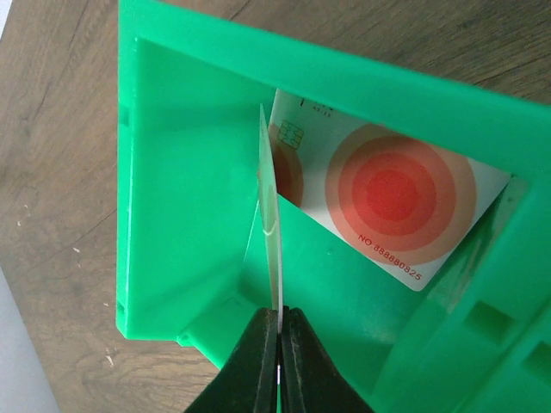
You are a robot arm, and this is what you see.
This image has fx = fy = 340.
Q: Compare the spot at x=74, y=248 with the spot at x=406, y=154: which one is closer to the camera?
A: The spot at x=406, y=154.
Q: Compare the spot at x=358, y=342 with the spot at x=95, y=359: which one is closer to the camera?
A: The spot at x=358, y=342.
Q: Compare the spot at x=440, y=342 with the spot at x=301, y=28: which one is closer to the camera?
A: The spot at x=440, y=342.
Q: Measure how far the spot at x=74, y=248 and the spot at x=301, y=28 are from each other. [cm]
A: ~35.6 cm.
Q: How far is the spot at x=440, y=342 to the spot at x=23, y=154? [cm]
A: ~48.3 cm.
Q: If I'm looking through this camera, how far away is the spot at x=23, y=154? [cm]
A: ~40.2 cm.
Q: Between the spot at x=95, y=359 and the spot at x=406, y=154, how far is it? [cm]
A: ~47.6 cm.
